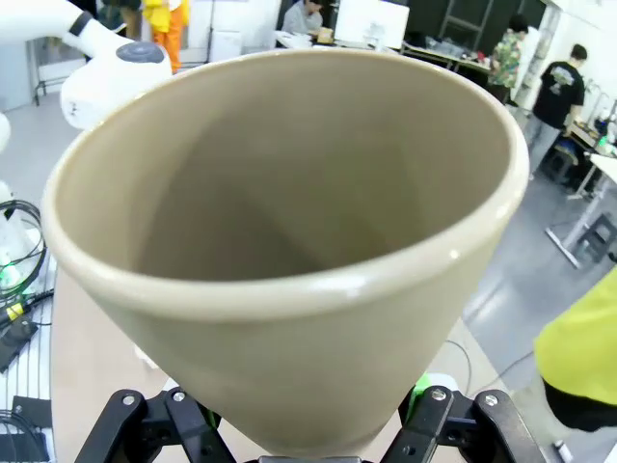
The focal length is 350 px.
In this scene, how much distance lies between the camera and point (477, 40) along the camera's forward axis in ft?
14.367

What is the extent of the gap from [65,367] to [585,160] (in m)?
4.804

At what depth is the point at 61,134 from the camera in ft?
7.682

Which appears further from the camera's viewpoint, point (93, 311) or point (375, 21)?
point (375, 21)

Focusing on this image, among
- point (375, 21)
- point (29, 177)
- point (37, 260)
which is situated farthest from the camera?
point (375, 21)

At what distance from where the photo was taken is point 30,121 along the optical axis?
96.45 inches

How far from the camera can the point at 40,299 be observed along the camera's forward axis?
63.7 centimetres

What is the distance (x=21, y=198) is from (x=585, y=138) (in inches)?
209.96

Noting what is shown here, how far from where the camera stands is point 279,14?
3447 millimetres

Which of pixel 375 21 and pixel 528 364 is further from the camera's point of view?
pixel 375 21

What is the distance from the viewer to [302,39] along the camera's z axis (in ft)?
9.369

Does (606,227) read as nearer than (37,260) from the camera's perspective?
No

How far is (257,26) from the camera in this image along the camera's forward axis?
11.336 feet

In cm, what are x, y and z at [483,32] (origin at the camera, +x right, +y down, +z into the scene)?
(269.8, -329.6, 428.8)

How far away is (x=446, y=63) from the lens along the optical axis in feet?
13.969

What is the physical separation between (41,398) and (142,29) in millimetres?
3555

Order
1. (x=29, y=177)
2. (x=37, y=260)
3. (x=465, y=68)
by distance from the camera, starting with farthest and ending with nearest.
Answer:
1. (x=465, y=68)
2. (x=29, y=177)
3. (x=37, y=260)

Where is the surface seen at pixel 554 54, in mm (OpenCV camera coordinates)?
(4186, -3241, 4307)

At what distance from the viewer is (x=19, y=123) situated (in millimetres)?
2393

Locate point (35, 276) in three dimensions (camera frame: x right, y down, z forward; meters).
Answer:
(-0.673, 0.080, 0.667)

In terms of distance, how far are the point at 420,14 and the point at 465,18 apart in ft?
2.730

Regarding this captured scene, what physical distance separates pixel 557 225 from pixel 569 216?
0.409 metres

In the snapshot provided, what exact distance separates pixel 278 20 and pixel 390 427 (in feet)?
13.748
